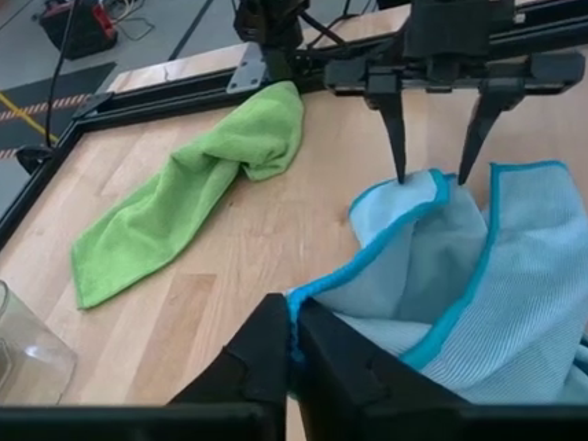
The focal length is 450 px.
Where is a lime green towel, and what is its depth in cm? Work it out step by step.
Position in the image: (144, 230)
Edge pixels: (75, 283), (301, 104)
Size in pixels = √((301 - 75)² + (283 - 104)²) = 288 px
True size ≈ 33.3 cm
Distance = focal length × true size / size in pixels = 450 × 33.3 / 288 = 52.0 cm
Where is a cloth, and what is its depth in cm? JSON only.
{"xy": [481, 324], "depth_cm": 25.6}
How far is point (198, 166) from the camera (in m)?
0.480
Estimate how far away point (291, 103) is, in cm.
53.2
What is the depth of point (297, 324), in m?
0.089
